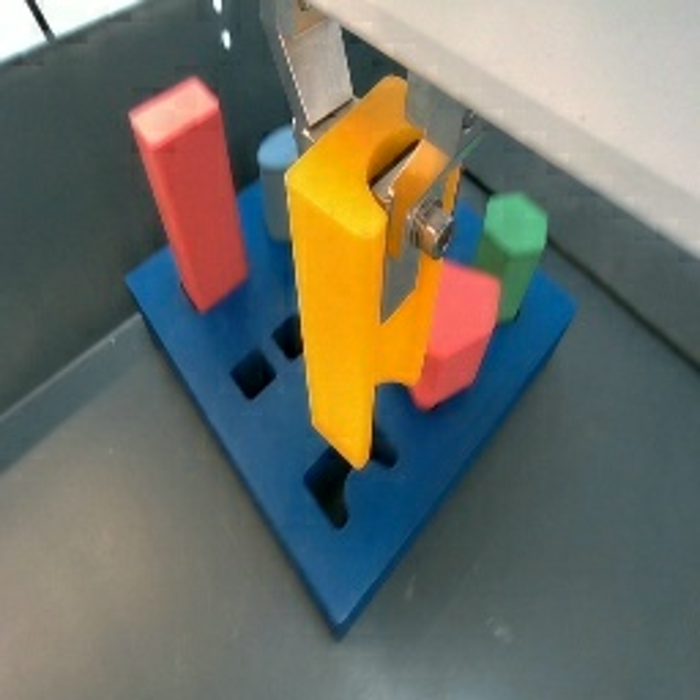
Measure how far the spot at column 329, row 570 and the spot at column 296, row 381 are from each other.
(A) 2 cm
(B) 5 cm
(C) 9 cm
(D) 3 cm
C
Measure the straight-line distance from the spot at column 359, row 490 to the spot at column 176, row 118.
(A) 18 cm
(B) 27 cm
A
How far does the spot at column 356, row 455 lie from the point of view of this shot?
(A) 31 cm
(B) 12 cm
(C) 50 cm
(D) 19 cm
D
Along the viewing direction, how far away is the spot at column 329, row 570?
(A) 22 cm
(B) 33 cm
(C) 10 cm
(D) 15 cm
A
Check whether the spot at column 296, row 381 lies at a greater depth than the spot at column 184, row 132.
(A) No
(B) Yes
B
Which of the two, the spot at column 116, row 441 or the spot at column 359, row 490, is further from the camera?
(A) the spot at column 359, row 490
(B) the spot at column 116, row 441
B
